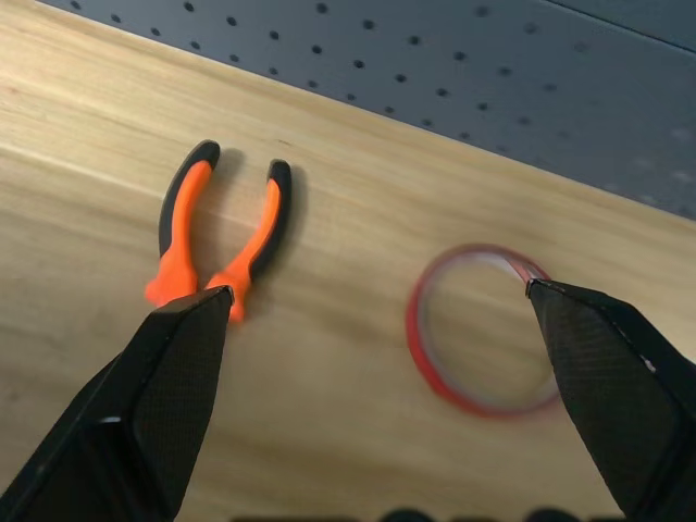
<question>How far is the spot at [593, 198] from me, looking through this camera? I need it in mm.</question>
<answer>262</answer>
<question>The pliers seen at [177, 255] and the spot at [625, 312]: which one is nearer to the camera?</question>
<answer>spot at [625, 312]</answer>
<question>I'm wondering how far the pliers seen at [177, 255] is from the spot at [406, 431]. I need it in mm.</question>
<answer>131</answer>
<question>From the red tape seen at [483, 330], how far is the spot at [54, 299]? I need it in mm.</question>
<answer>203</answer>
<question>Along the viewing direction, how far away is the red tape seen at [483, 330]? I need it in mm.</question>
<answer>220</answer>
<question>The spot at [593, 198] to the spot at [625, 312], how far? I need it in mm.</question>
<answer>217</answer>
